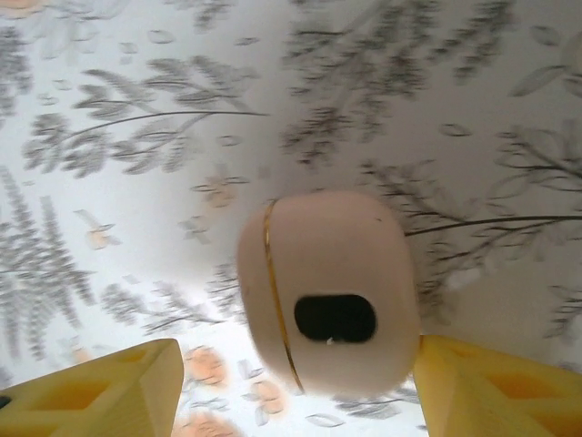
- point <338, 261> distance from viewpoint: 82 millimeters.
- depth to point <384, 417>: 110 millimeters.
- depth order point <131, 19> vs point <364, 257> - farther: Point <131, 19>.
- camera range to point <145, 108>: 114 millimeters.
- 3D distance between point <131, 19> and point <384, 417>: 146 millimeters.
- range to point <38, 21>: 122 millimeters.
